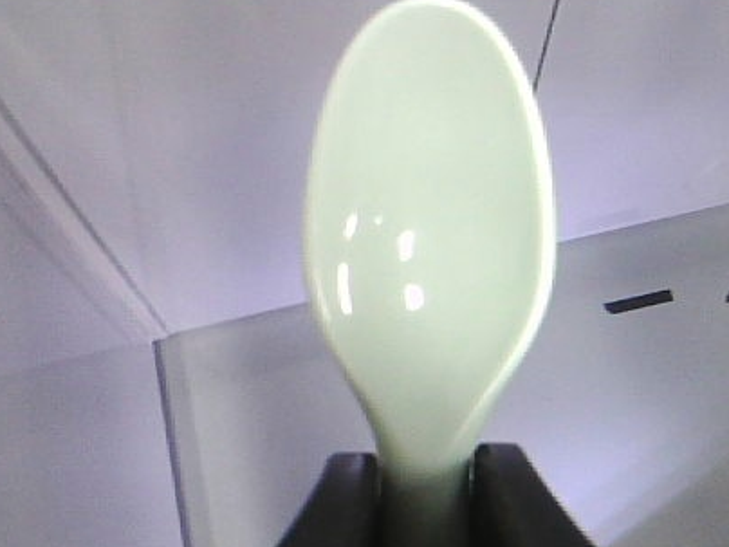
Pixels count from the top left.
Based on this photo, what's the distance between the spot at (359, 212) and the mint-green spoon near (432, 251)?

1.2 cm.

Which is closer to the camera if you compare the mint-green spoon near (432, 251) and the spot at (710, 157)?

The mint-green spoon near (432, 251).

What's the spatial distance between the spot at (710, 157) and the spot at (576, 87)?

30.9 cm.

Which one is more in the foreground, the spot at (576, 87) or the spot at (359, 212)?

The spot at (359, 212).

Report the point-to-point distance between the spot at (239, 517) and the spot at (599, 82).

78.6 cm.

